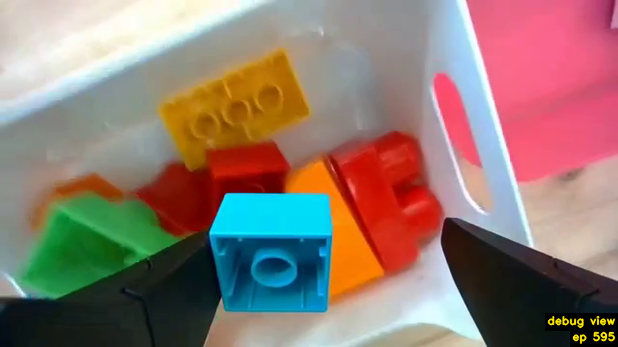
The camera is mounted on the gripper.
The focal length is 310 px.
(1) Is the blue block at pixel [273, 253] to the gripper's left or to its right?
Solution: left
